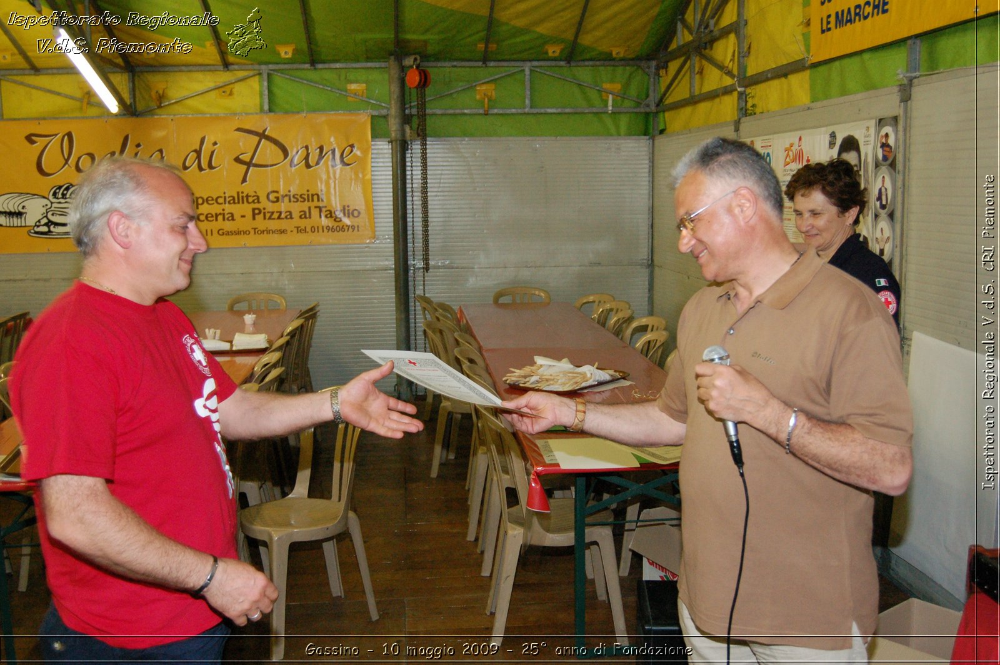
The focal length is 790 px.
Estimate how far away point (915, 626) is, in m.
2.721
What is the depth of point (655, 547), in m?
3.473
